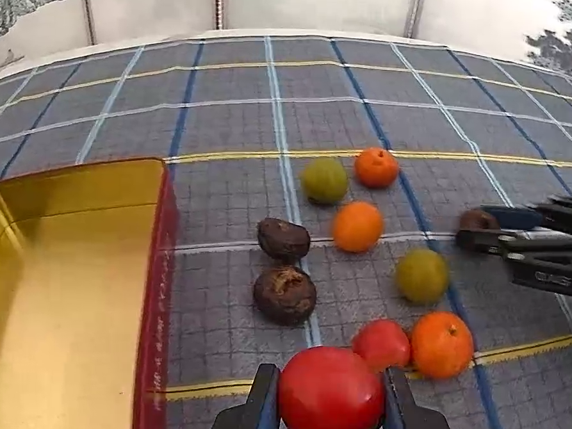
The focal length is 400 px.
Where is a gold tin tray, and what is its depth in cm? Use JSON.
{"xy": [36, 372], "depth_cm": 20.3}
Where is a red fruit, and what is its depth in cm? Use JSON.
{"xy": [328, 393], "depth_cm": 10.1}
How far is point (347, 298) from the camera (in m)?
0.266
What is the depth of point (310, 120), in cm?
39.6
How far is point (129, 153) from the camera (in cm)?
34.0
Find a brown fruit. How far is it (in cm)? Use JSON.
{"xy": [282, 292], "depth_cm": 23.5}
